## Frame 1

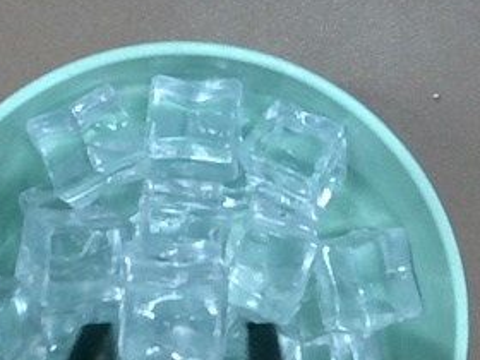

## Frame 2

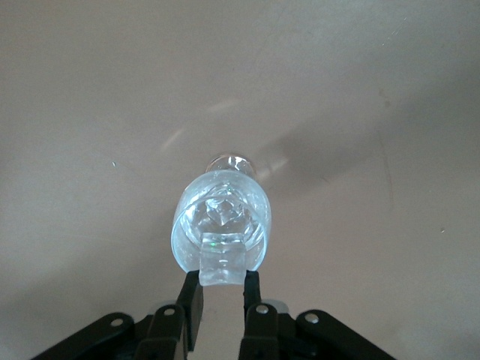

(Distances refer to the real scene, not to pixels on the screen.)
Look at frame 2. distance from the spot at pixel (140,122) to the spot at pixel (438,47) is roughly 0.374 m
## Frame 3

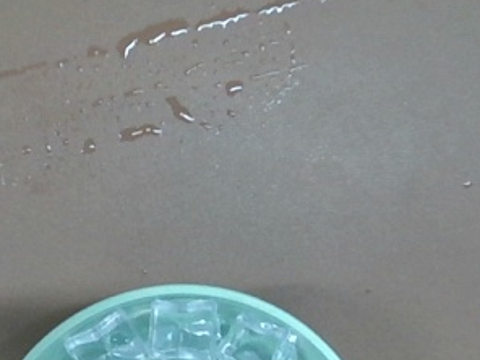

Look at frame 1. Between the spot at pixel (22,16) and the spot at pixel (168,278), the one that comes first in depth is the spot at pixel (168,278).
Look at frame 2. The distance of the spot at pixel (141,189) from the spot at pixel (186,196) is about 0.164 m.
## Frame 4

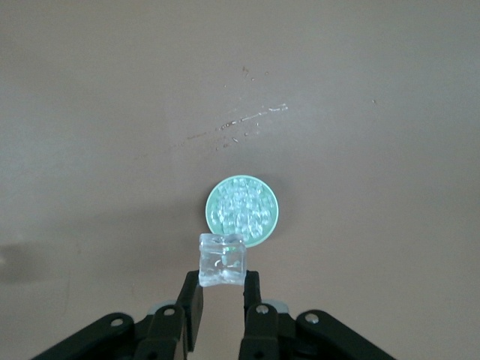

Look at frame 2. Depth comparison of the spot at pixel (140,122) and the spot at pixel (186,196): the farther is the spot at pixel (140,122).
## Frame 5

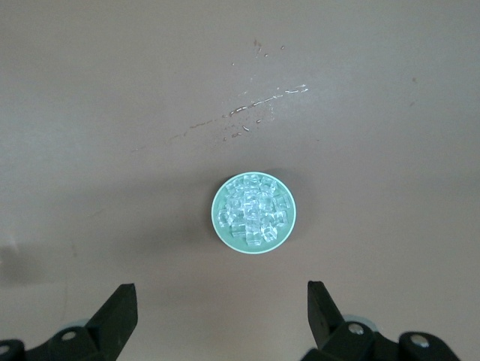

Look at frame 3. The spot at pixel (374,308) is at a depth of 0.259 m.
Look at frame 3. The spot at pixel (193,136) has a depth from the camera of 0.259 m.
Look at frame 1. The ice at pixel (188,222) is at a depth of 0.172 m.
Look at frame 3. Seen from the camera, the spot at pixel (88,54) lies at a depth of 0.258 m.
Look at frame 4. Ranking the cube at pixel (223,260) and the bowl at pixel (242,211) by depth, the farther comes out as the bowl.
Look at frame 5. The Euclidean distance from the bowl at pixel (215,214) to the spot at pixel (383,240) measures 0.305 m.
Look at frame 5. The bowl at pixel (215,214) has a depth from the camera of 0.467 m.
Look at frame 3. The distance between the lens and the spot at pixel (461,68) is 0.270 m.
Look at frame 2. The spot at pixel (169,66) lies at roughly 0.351 m from the camera.
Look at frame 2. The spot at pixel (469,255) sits 0.401 m from the camera.
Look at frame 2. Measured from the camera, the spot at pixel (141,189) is 0.384 m away.
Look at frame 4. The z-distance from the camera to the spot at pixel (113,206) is 0.576 m.
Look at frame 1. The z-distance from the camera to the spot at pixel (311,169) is 0.175 m.
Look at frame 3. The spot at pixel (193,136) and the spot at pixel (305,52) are 0.057 m apart.
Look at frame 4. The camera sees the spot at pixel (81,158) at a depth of 0.564 m.
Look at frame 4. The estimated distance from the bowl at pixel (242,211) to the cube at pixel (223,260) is 0.372 m.
